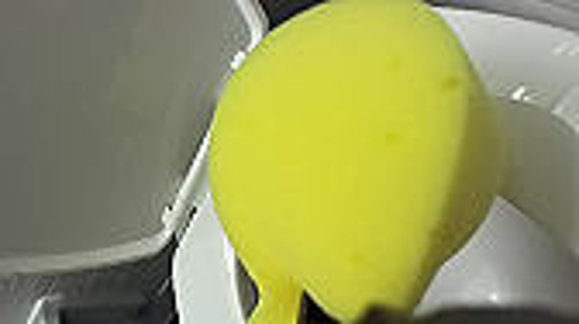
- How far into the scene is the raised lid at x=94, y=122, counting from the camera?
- Approximately 28.3 centimetres.
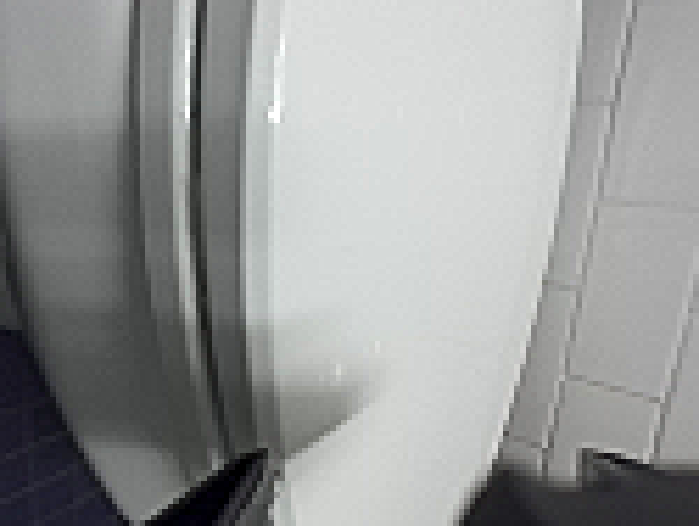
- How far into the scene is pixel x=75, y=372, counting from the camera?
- Approximately 16.8 centimetres.
